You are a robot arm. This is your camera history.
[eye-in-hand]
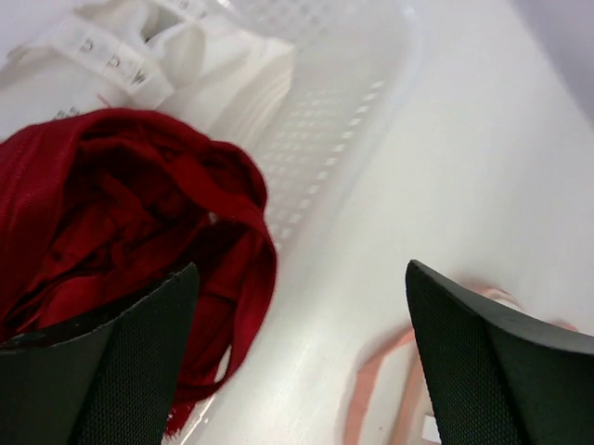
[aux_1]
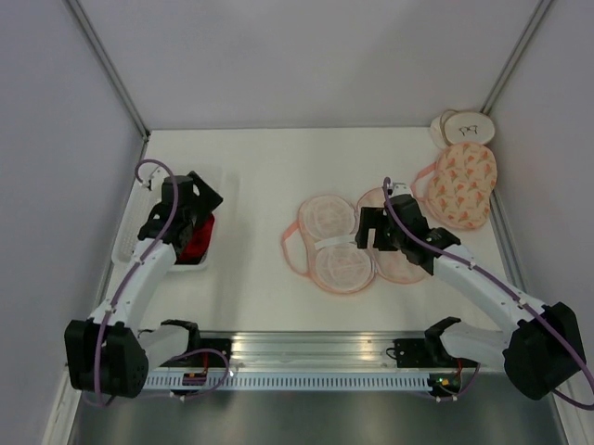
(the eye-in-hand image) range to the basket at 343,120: 33.9 cm
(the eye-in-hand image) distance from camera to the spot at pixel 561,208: 50.2 cm
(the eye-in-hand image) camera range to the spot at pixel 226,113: 28.7 cm
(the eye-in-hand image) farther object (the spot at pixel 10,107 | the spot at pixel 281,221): the spot at pixel 281,221
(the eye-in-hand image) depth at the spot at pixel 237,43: 28.2 cm
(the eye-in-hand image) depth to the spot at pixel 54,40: 21.1 cm
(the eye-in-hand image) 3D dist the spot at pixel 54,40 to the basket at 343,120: 22.4 cm
